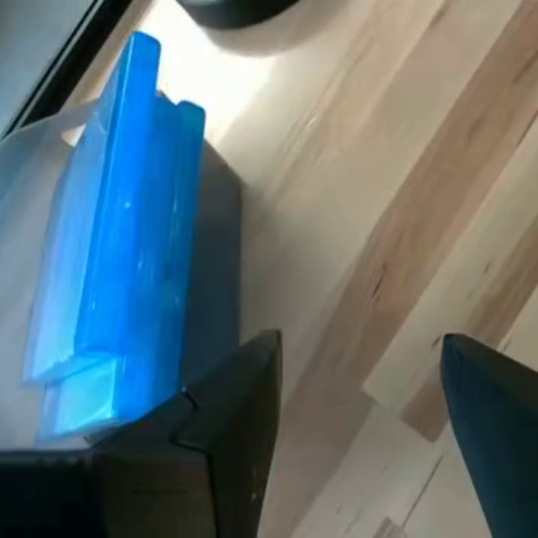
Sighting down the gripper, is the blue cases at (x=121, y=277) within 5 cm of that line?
no
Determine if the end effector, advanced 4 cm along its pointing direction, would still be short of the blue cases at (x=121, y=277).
yes
